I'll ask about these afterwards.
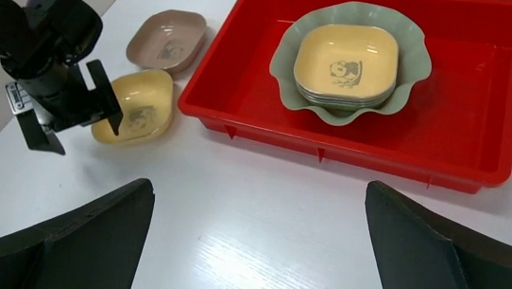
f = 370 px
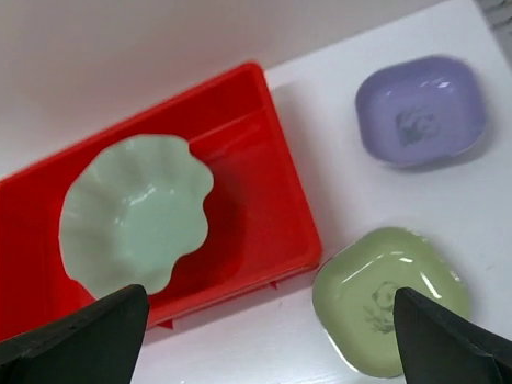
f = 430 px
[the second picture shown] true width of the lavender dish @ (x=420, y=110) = 6 inches
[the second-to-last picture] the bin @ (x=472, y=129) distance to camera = 20 inches
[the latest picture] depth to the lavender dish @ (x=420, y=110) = 21 inches
